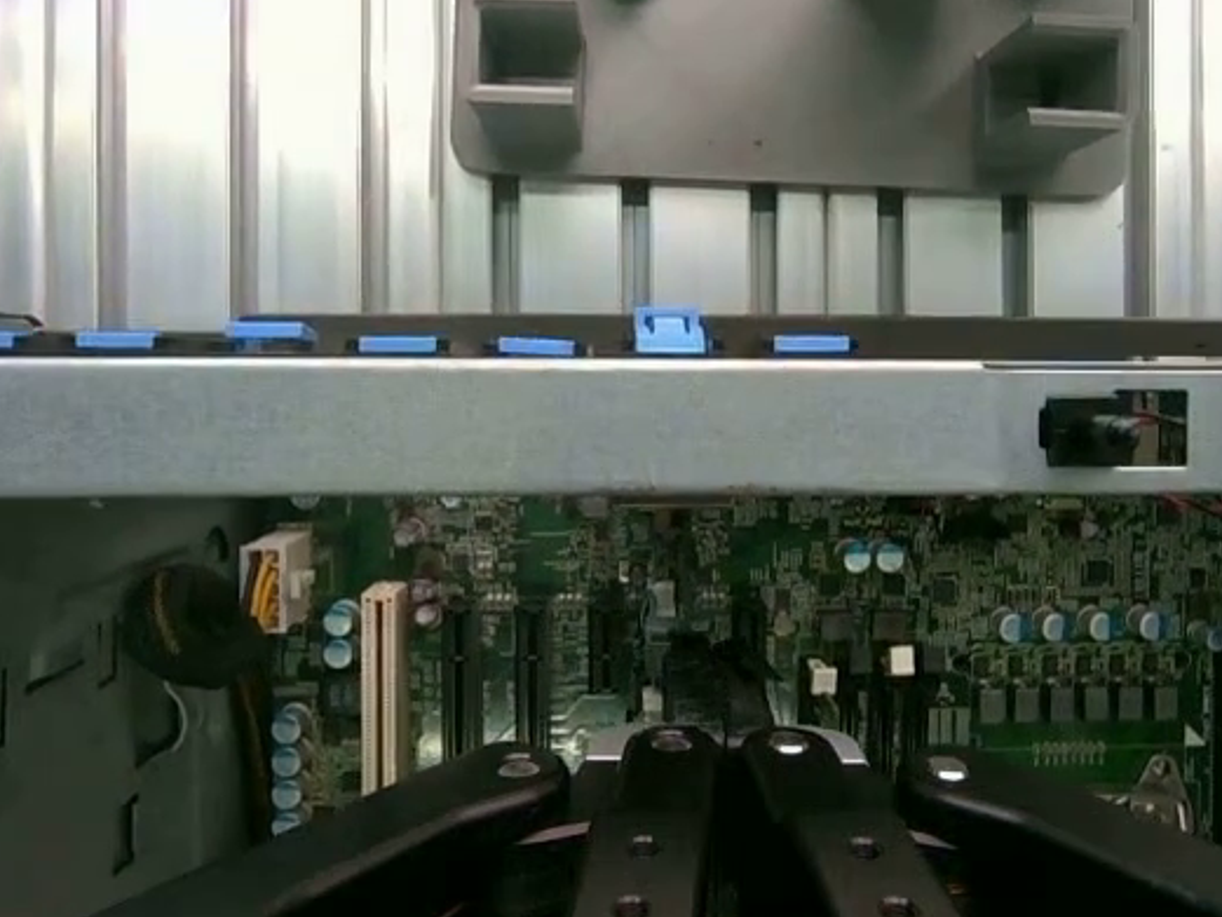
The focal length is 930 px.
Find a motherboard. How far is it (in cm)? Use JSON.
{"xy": [1049, 632], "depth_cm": 26.1}
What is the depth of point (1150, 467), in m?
0.119
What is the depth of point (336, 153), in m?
0.280
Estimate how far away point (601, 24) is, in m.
0.279
